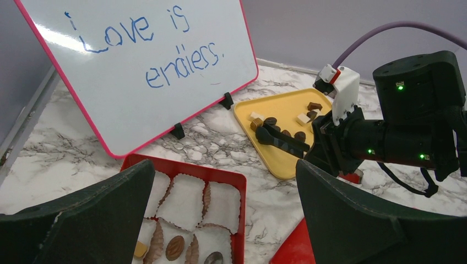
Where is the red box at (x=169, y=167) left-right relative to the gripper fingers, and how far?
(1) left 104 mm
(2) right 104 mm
1
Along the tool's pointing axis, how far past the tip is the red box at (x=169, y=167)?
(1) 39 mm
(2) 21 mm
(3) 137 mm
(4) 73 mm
3
